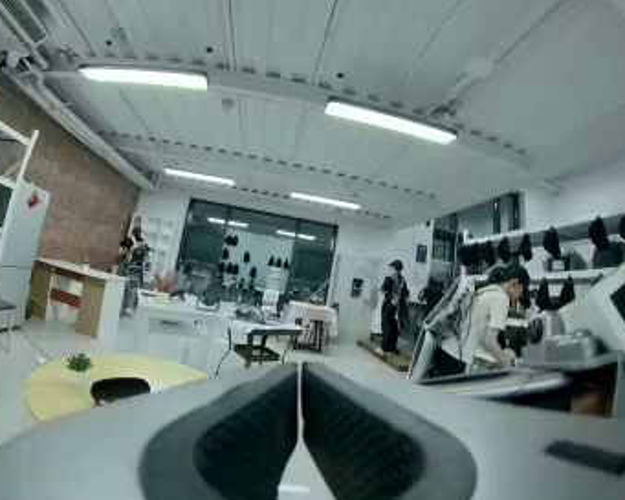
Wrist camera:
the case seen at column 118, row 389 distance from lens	0.6 m.
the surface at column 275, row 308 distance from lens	4.6 m.
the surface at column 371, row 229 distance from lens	4.9 m.
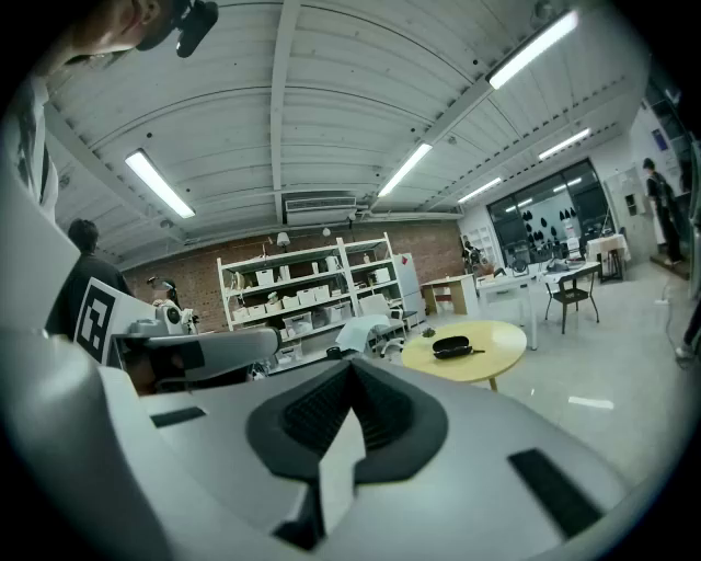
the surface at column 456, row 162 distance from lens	2.5 m.
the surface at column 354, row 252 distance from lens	3.5 m.
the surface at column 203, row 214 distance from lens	2.1 m.
